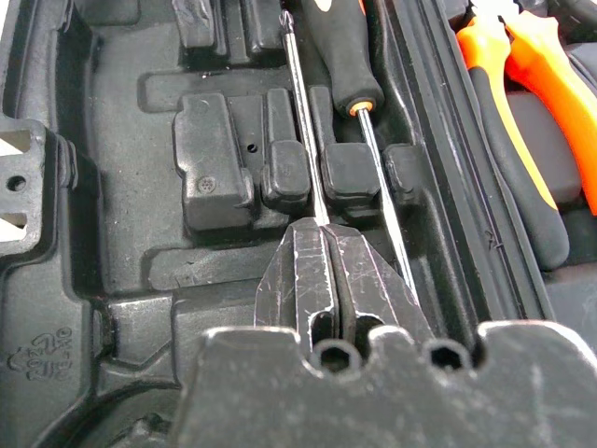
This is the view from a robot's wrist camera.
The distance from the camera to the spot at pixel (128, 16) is 152 millimeters.
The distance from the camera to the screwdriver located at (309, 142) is 127 millimeters.
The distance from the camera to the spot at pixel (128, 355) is 106 millimeters.
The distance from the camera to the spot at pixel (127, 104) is 142 millimeters.
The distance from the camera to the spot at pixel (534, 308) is 110 millimeters.
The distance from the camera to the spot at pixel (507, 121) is 132 millimeters.
